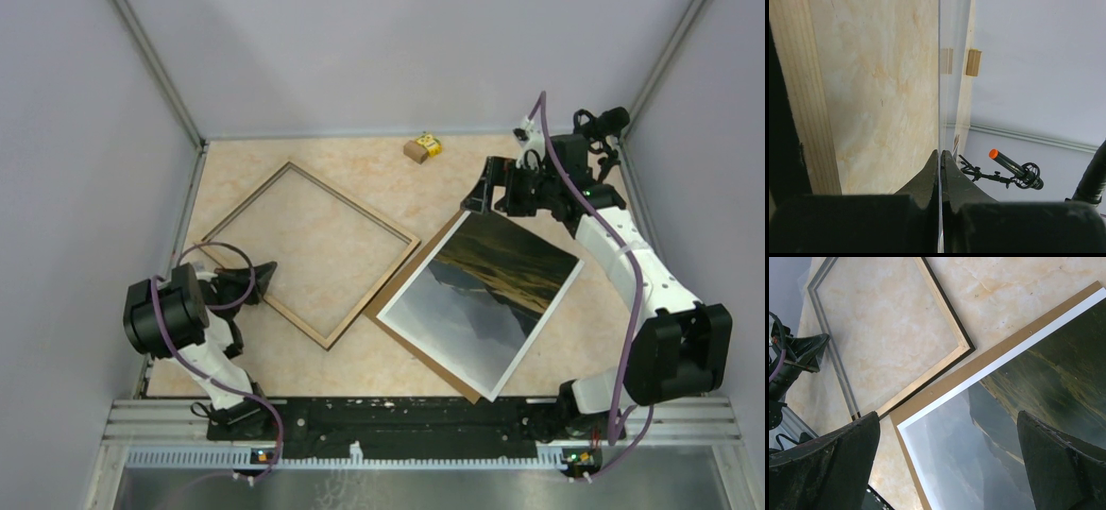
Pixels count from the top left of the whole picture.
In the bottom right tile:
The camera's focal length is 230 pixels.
Query: Check whether the distance from the camera to the plain brown backing board at (994, 352) is below 0.16 metres.
Result: no
Query: Check whether the distance from the camera to the spot at pixel (844, 294) is below 0.3 metres.
Result: no
Query: Check whether the distance from the camera to the spot at pixel (1041, 367) is below 0.6 metres.
Result: yes
Query: Check whether the distance from the camera to the spot at pixel (947, 351) is below 0.28 metres.
Result: no
Query: Check whether the distance from the camera to the spot at pixel (1037, 371) is below 0.5 metres.
Result: yes
Query: Check whether the distance from the camera to the spot at pixel (801, 305) is below 0.3 metres.
Result: no
Query: Please report the distance between the lens and the spot at pixel (773, 294).
Result: roughly 0.673 metres
Query: Next, the distance between the spot at pixel (773, 294) and the plain brown backing board at (994, 352).
Result: roughly 0.673 metres
